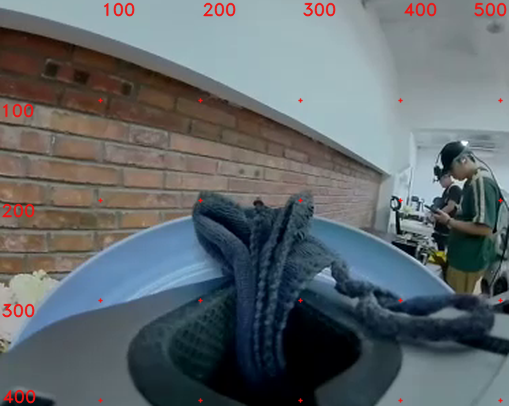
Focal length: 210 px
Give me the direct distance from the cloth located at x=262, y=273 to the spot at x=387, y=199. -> Estimated: 295.0 cm.
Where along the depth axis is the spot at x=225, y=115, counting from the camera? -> Looks like 71.2 cm.
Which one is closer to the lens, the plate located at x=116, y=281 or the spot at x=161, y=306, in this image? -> The spot at x=161, y=306.
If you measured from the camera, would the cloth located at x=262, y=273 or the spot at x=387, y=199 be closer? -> The cloth located at x=262, y=273, by the look of it.
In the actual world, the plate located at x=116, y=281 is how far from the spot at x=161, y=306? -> Just about 6.5 cm.
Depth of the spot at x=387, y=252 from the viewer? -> The camera is 13.1 cm from the spot at x=387, y=252.
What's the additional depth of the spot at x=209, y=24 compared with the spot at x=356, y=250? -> Just about 28.0 cm.
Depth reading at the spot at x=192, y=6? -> 37.2 cm, roughly.
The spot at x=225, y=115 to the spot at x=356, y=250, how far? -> Straight line: 69.9 cm.
